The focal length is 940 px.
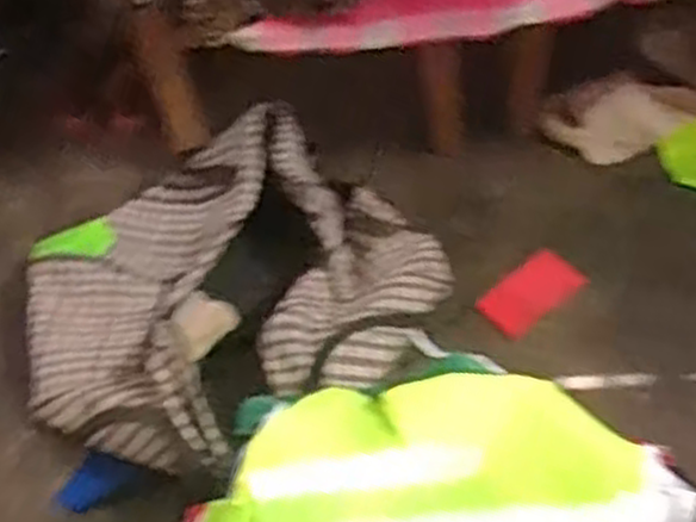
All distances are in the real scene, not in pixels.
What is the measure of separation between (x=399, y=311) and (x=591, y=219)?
0.322 m

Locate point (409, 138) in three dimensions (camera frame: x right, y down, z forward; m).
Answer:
(0.081, -0.161, 1.240)

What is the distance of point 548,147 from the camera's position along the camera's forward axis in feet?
4.083

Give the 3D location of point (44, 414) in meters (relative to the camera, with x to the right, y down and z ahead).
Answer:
(-0.342, 0.173, 1.071)

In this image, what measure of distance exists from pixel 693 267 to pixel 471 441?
0.654 meters

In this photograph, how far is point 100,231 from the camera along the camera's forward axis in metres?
1.207

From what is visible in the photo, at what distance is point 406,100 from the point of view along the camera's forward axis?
122.6cm

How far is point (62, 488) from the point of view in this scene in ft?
3.394

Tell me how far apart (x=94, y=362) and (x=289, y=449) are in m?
0.486

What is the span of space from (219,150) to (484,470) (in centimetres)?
71.8

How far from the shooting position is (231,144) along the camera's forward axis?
1.214m

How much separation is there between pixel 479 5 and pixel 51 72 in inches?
25.72

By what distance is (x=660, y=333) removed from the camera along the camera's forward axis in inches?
43.32

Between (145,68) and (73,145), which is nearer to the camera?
(145,68)

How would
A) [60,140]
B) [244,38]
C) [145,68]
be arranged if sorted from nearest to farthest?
[244,38] → [145,68] → [60,140]

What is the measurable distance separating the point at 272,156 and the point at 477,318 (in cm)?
31.6

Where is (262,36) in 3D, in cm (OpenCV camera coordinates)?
(-9.2, -24.3, 102.0)

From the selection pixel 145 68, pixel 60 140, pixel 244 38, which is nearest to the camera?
pixel 244 38

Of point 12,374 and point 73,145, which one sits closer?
point 12,374

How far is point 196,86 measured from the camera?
1.167 meters

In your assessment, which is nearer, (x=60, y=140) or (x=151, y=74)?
(x=151, y=74)

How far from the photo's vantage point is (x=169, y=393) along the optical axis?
96.8cm

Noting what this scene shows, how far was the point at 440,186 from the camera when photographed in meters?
1.249
